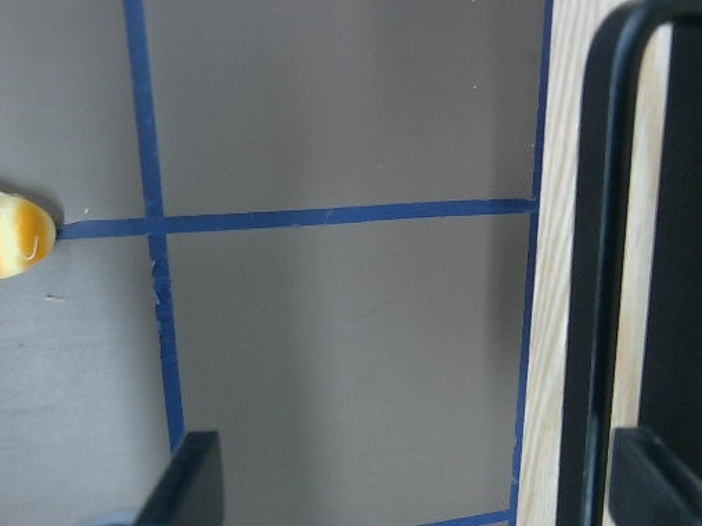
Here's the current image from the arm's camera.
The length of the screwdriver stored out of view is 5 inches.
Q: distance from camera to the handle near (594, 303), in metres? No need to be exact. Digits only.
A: 0.16
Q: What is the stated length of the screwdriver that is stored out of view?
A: The stated length of the screwdriver is 5 inches.
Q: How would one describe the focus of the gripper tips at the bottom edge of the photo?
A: The gripper tips appear blurred and out of focus.
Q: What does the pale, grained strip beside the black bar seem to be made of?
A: The pale strip seems to be made of wood.
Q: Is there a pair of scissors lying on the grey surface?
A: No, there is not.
